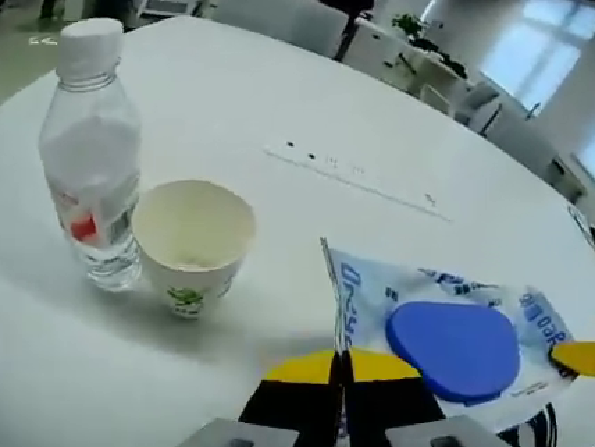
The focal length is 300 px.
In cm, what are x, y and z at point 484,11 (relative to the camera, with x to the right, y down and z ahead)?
(286.8, -348.8, 310.1)

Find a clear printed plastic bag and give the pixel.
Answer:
[537,332]

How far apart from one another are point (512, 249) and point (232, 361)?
0.50 m

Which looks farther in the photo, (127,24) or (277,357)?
(127,24)

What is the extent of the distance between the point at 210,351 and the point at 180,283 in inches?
2.74

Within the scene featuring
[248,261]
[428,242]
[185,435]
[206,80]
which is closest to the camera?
[185,435]

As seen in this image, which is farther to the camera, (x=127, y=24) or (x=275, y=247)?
(x=127, y=24)

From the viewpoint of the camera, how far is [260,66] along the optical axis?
56.8cm

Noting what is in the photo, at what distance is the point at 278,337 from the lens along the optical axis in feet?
0.70

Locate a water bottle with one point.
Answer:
(91, 169)

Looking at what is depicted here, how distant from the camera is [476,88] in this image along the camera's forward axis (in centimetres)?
191.1

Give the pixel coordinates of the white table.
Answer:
(14, 348)

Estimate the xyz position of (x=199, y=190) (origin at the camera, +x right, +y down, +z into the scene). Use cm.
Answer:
(-6.3, -2.1, 18.0)

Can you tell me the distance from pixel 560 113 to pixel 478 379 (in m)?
3.21

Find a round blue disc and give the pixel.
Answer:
(452, 348)

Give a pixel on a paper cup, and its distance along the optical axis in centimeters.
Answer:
[192,242], 20.2 centimeters

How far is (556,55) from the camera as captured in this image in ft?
6.10

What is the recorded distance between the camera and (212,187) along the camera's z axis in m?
0.18

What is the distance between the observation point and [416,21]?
8.551 ft

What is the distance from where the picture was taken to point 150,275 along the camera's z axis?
157mm

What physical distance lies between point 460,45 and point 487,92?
271.0cm

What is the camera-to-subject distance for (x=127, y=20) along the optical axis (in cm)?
184.5
